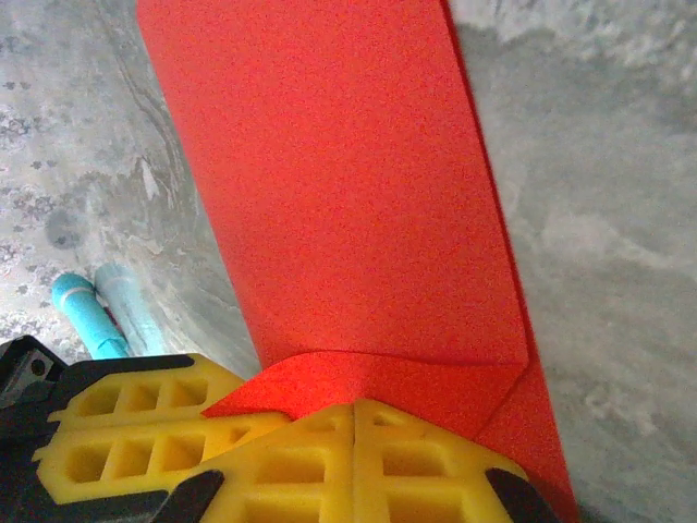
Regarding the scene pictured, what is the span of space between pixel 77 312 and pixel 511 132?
1.720 feet

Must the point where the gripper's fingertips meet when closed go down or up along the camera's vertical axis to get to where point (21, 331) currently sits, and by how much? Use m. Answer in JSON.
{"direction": "down", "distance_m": 0.066}

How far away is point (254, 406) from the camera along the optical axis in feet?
0.386

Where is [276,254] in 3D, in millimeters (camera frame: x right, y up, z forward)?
(-19, 2, 109)

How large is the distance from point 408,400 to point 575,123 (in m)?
0.055

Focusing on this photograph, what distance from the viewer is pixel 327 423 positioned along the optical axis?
81 mm

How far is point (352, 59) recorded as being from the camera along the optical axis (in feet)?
0.222

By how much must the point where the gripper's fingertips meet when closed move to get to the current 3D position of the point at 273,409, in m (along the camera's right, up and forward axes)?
(-0.022, -0.005, 0.023)

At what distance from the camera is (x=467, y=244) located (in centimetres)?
6.0

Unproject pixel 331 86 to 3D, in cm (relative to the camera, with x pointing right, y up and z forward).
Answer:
(-0.3, 3.0, 7.3)

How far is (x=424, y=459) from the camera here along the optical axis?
72mm

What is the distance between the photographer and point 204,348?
0.631ft

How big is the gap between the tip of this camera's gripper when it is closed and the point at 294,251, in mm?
41

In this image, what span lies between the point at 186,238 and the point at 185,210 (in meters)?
0.013

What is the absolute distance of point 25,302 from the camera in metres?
0.614

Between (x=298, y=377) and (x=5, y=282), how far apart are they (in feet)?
2.254

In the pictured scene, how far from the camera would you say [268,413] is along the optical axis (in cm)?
11.7

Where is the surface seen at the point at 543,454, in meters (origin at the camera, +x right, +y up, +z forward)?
(0.028, -0.027, 0.060)

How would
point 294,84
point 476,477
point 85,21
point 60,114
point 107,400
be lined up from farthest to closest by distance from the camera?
point 60,114 → point 85,21 → point 107,400 → point 294,84 → point 476,477

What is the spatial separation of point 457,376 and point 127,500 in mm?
85

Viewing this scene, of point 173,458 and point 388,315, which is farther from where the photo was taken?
point 173,458

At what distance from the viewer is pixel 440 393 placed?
0.073m

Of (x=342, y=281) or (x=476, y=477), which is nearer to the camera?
(x=476, y=477)

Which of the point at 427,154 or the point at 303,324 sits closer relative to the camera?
the point at 427,154

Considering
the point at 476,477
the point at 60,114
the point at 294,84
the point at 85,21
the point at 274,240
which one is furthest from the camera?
the point at 60,114

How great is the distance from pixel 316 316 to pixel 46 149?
2.090 ft

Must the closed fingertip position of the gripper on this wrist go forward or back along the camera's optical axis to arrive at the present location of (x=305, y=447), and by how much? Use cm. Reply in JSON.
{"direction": "back", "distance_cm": 2.2}
